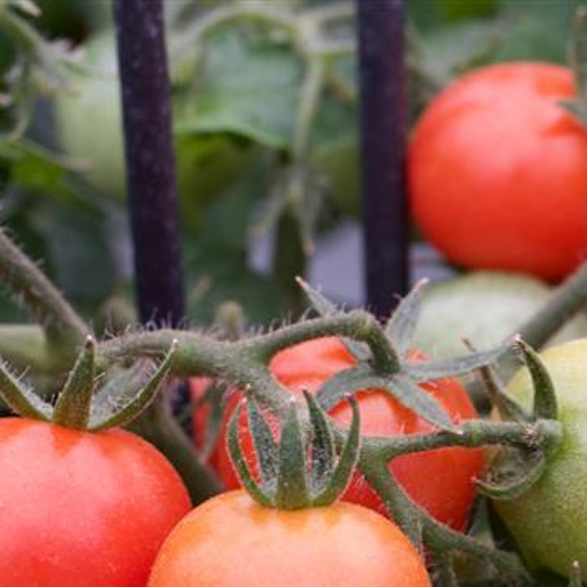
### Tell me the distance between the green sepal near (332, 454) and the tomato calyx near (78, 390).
1.1 inches.

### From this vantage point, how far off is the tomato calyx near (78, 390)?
9.8 inches.

